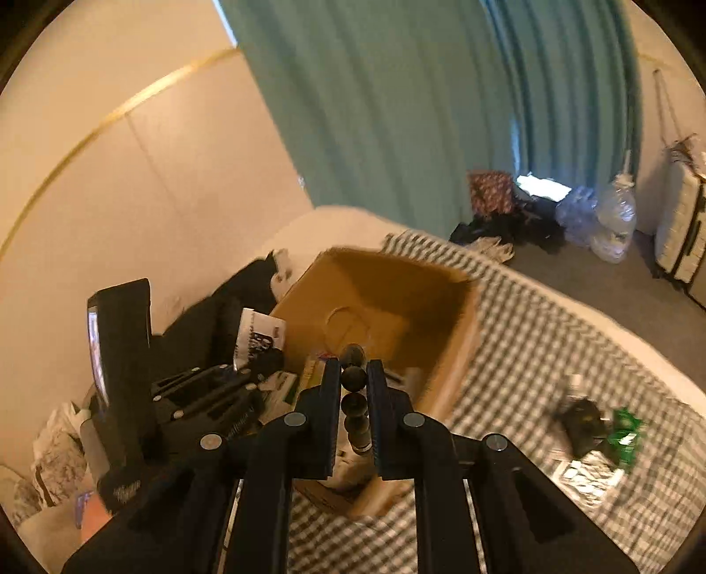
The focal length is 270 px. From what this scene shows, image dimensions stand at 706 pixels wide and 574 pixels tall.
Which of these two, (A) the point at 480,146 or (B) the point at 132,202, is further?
(A) the point at 480,146

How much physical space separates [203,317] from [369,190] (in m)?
0.70

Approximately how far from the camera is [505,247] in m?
1.15

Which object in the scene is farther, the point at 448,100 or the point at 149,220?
the point at 448,100

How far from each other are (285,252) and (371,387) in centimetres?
56.3

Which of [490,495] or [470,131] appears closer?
[490,495]

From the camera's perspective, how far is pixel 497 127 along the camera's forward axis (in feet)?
4.14

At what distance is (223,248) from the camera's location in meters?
0.63

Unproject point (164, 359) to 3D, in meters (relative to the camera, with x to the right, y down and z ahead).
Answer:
(-0.382, 0.130, 0.439)

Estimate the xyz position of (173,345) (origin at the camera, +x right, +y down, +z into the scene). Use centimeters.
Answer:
(-36.9, 10.2, 45.7)

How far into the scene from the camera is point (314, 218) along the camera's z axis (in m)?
0.72

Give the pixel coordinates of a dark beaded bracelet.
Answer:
(354, 380)

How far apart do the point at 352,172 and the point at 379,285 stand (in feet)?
2.04

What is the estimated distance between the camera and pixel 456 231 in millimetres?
1325

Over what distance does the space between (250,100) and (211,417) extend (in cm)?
68.3

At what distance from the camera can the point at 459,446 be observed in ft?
0.21

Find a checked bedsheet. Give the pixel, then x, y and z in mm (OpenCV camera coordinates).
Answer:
[552,353], at (273, 81, 295)

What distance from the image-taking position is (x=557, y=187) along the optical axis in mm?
1391

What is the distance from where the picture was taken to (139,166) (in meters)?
0.41
